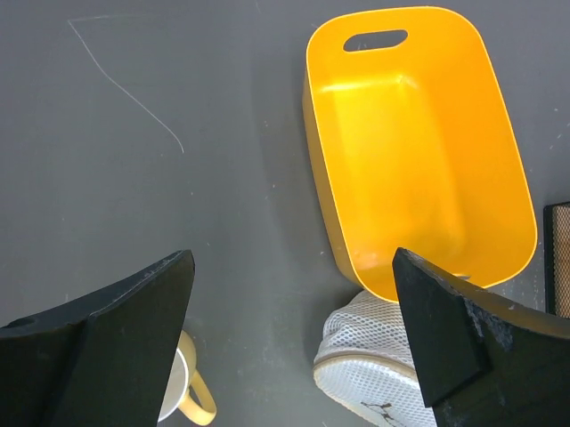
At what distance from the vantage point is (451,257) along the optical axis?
0.457 metres

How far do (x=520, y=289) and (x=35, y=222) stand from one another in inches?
25.08

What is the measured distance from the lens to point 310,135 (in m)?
0.409

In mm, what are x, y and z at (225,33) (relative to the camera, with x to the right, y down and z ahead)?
(-89, -253, 483)

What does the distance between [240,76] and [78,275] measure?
329 mm

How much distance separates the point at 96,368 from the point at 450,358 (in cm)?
9.0

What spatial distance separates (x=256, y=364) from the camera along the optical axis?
422 millimetres

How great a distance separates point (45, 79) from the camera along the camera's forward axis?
0.448 meters

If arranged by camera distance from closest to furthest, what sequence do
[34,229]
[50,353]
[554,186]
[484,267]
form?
[50,353] → [484,267] → [34,229] → [554,186]

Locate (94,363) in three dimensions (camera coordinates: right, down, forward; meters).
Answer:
(-0.044, 0.033, 0.077)

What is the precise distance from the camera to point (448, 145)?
474 millimetres

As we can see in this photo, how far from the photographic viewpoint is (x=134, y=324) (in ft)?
0.314

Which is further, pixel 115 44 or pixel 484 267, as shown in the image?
pixel 115 44

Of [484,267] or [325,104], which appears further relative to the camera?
[325,104]

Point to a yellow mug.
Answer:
(191, 396)

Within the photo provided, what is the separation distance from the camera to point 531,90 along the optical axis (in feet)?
1.709

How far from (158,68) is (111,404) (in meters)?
0.471

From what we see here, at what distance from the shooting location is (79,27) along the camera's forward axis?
1.522 ft
